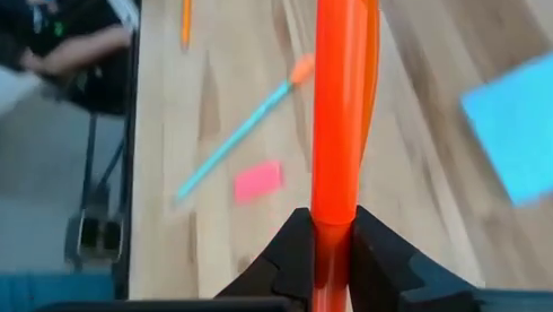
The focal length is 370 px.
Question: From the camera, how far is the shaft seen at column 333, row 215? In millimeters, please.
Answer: 88

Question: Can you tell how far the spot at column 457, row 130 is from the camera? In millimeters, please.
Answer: 236

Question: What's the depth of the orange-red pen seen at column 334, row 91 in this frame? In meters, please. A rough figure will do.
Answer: 0.08

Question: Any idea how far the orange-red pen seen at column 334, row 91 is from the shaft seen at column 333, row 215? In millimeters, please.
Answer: 29

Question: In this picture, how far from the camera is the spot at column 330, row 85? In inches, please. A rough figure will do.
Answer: 3

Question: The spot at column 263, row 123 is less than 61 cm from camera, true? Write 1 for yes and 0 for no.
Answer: 1

